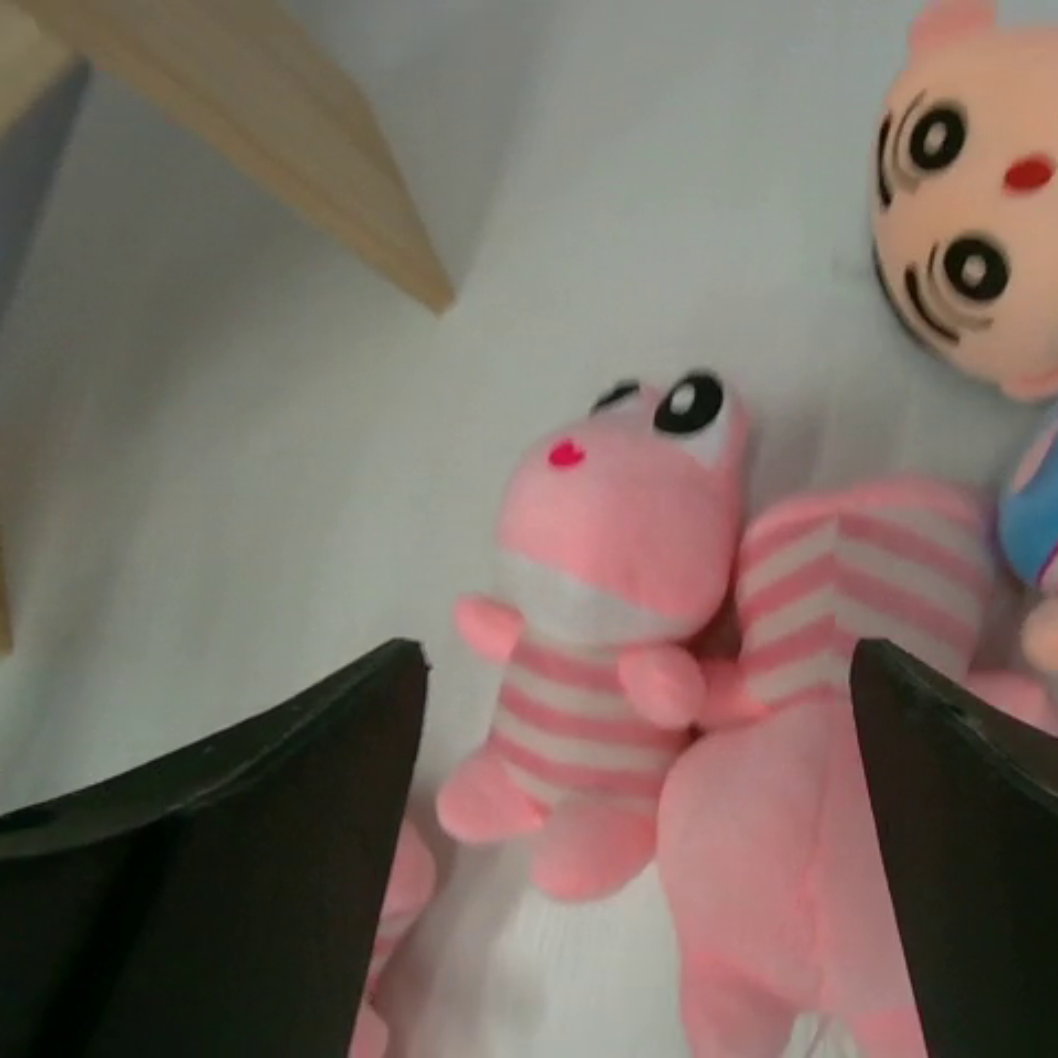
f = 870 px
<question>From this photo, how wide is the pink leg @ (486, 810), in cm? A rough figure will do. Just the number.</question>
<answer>3</answer>
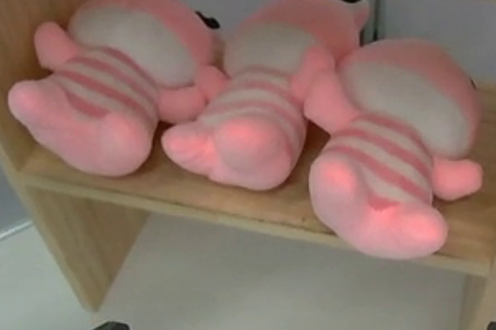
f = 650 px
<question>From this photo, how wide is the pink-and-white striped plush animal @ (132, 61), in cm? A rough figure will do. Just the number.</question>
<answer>11</answer>
